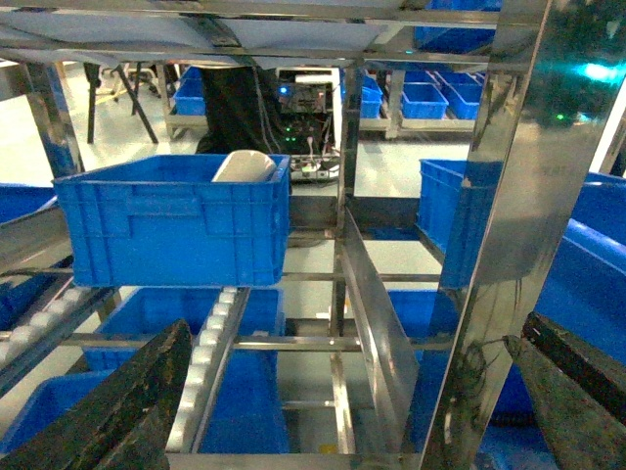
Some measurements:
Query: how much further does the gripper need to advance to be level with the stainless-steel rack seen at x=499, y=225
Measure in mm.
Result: ~81 millimeters
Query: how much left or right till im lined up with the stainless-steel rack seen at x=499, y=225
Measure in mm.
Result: 71 millimeters right
